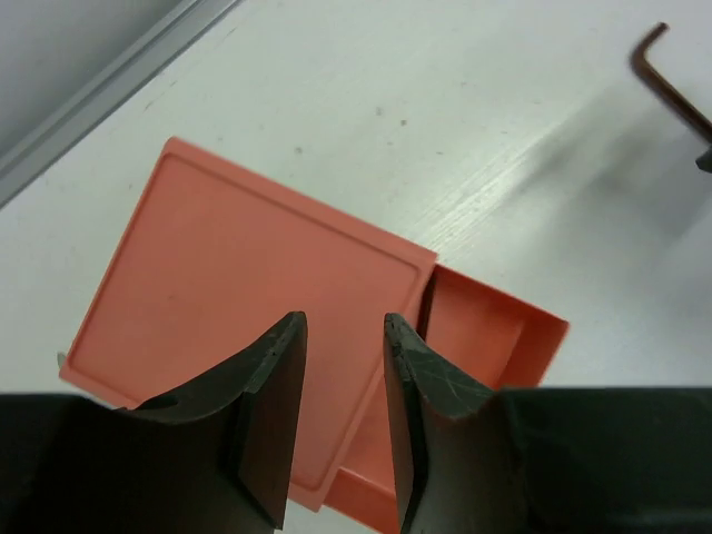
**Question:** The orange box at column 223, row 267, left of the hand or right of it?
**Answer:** Left

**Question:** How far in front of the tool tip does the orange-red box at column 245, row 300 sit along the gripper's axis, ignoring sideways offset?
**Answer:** 8.6 centimeters

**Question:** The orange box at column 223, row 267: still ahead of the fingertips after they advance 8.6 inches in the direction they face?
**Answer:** No

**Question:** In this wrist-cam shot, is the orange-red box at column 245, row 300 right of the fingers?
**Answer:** No

